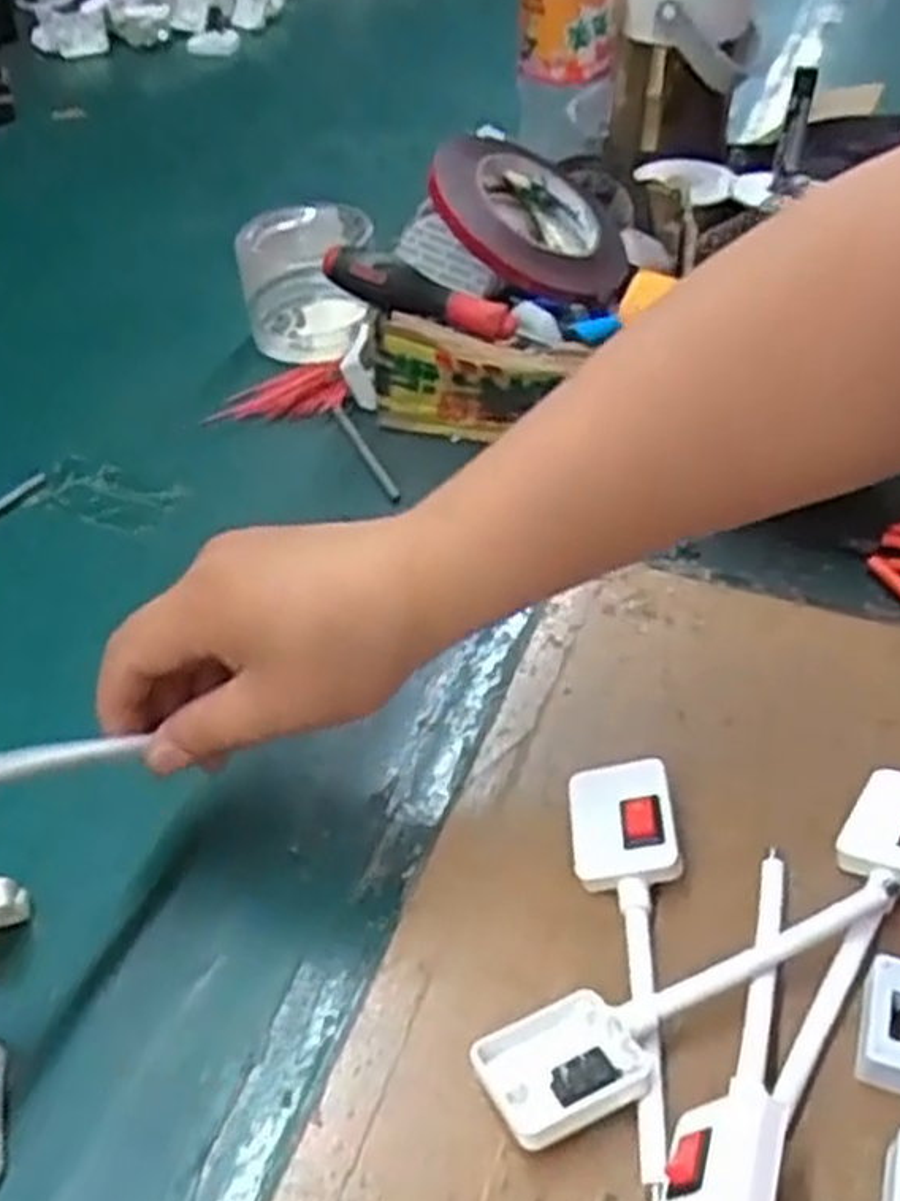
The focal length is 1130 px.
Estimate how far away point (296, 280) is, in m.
0.680
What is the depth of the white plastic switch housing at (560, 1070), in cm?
36.5
